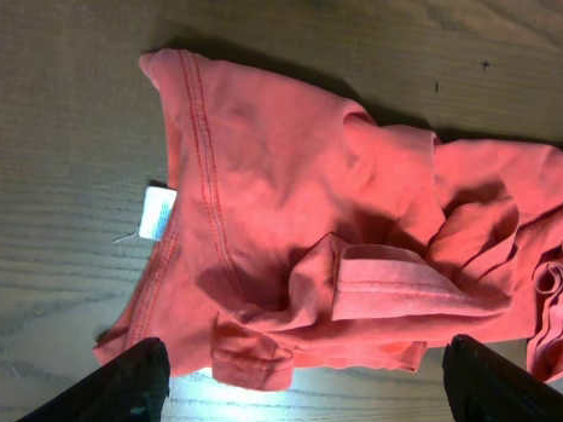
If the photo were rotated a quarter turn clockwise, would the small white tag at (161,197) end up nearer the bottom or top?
top
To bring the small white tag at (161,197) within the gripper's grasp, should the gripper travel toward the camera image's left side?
yes
